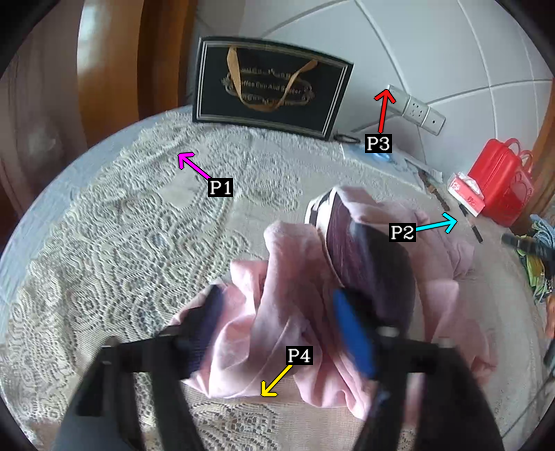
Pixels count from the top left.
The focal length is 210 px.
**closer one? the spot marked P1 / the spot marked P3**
The spot marked P1.

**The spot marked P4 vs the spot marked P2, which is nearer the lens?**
The spot marked P4.

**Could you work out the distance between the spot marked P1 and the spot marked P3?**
Roughly 61.7cm.

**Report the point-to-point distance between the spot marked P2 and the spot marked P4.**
Roughly 44.9cm.

